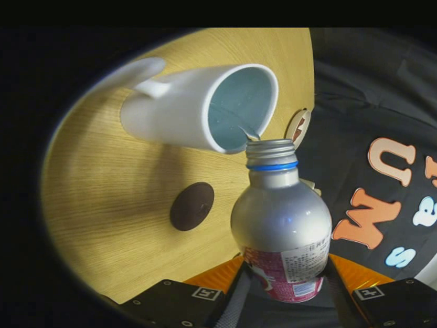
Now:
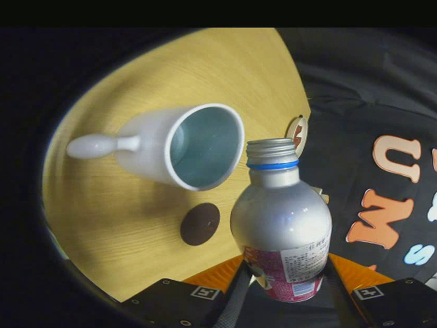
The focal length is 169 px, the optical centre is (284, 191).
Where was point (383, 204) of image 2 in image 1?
[371, 204]
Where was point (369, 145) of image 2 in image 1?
[365, 145]
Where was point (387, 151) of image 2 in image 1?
[383, 153]
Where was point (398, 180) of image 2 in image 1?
[389, 182]
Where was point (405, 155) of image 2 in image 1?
[399, 159]
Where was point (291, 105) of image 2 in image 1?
[299, 97]
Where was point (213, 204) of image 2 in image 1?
[209, 185]
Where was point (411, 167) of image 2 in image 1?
[403, 171]
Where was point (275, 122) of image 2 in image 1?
[282, 110]
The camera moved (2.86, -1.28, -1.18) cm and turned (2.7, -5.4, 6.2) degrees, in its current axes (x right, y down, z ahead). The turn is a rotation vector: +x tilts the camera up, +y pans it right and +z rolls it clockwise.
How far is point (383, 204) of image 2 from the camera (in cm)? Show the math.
Same point in image 1: (371, 204)
Lens distortion: too large to triangulate
Depth ≈ 75.0 cm
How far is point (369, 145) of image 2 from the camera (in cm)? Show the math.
Same point in image 1: (365, 145)
Lens distortion: too large to triangulate
Depth ≈ 77.2 cm
